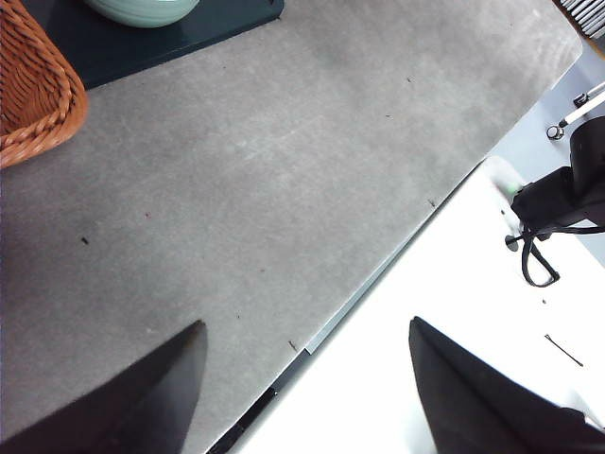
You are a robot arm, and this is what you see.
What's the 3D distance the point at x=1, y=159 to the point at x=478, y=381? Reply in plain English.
Taking depth into account, the point at x=1, y=159 and the point at x=478, y=381 are 242 mm apart.
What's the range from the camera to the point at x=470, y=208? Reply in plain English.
The z-distance from the camera to the point at x=470, y=208 is 463 mm.
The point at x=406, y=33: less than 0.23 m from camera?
No
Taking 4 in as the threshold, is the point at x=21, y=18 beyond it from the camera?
Yes
